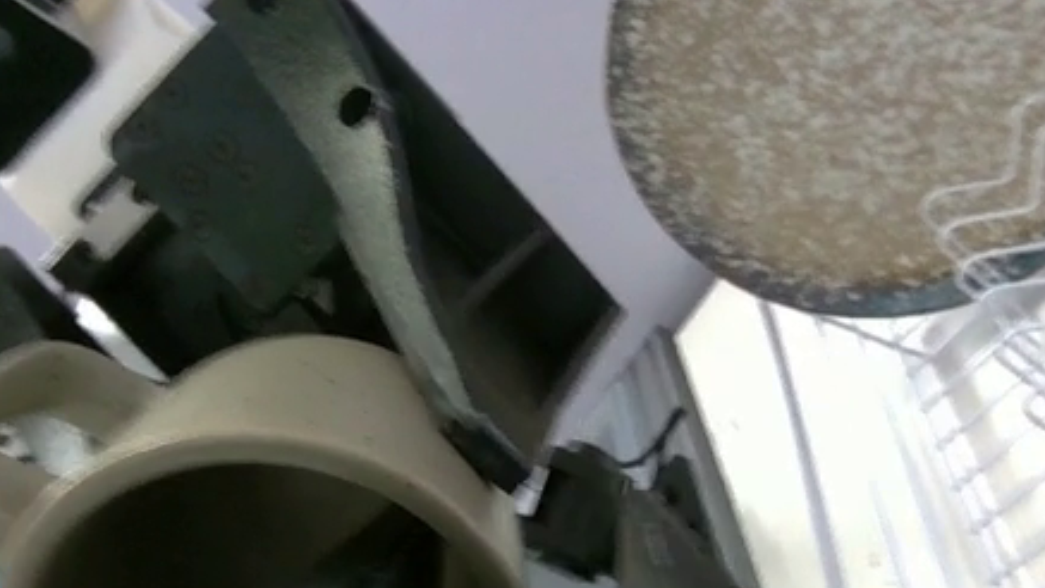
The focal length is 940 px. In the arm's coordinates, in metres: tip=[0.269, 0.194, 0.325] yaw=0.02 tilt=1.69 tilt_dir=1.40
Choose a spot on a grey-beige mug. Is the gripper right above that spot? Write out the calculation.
Grey-beige mug: at (300, 455)
Going straight down, the gripper lands at: (528, 506)
Gap right in the image ~ 0.015 m, after correcting for the viewing angle (in raw pixels, the point is left of the landing spot)
Gap up in the image ~ -0.025 m, after correcting for the viewing angle (in raw pixels, the point is above the landing spot)
Image right, in the arm's axes = (cos(yaw), sin(yaw)) = (cos(0.02), sin(0.02)) = (1.000, 0.020)
Image up, in the arm's axes = (-sin(yaw), cos(yaw)) = (-0.020, 1.000)
Move = gap right * image right + gap up * image up = 0.015 * (1.000, 0.020) + (-0.025) * (-0.020, 1.000) = (0.015, -0.025) m
Target = tip + move = (0.269, 0.194) + (0.015, -0.025) = (0.284, 0.169) m
Distance to move = sqrt(0.015**2 + (-0.025)**2) = 0.029 m
Lined up (within 0.02 m)? 0.029 >= 0.02, so no
